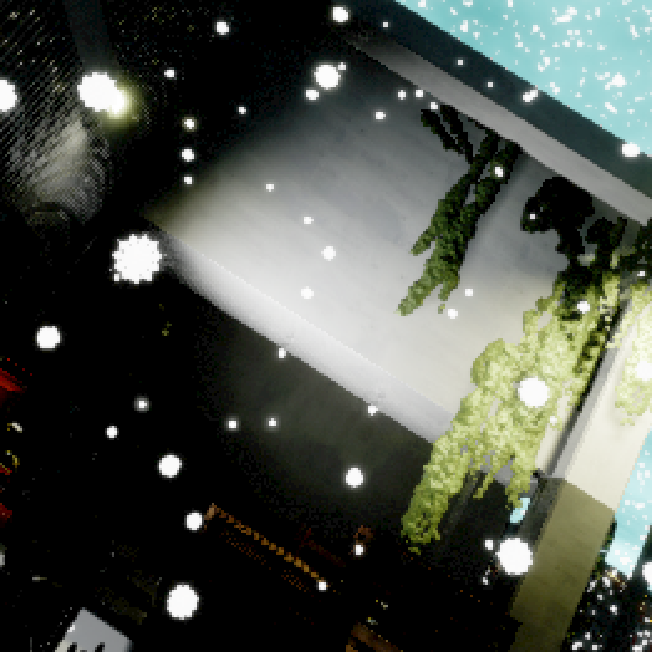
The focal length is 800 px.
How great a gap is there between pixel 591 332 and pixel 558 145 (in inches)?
134

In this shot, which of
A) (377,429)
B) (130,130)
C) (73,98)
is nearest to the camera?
(73,98)

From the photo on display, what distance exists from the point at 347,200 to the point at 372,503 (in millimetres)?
6756

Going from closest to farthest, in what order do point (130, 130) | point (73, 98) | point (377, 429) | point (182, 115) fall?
point (73, 98) → point (130, 130) → point (182, 115) → point (377, 429)

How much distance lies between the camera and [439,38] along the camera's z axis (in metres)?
13.8

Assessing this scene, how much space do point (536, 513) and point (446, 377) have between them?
102 inches

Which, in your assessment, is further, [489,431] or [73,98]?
[489,431]

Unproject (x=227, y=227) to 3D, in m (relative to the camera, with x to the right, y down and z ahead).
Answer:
(-1.69, -1.78, 13.82)

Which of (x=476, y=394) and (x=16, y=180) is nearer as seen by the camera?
(x=16, y=180)

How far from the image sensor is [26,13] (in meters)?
6.57

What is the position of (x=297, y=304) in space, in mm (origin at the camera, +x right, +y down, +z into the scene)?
(-468, -458, 13822)

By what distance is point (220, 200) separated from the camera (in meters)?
13.9

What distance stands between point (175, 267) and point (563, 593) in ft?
29.6

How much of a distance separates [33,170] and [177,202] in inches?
190

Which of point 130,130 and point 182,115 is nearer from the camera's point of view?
point 130,130

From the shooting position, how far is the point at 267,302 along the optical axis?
14258 millimetres

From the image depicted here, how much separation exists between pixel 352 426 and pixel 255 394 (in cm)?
218

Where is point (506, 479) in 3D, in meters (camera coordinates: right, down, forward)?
(3.60, 2.85, 16.68)

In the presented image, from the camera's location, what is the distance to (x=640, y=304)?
46.3 ft

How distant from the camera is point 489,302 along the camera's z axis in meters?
14.3

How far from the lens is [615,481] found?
45.0 feet

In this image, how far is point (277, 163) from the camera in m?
14.1

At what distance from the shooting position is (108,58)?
8.83 metres
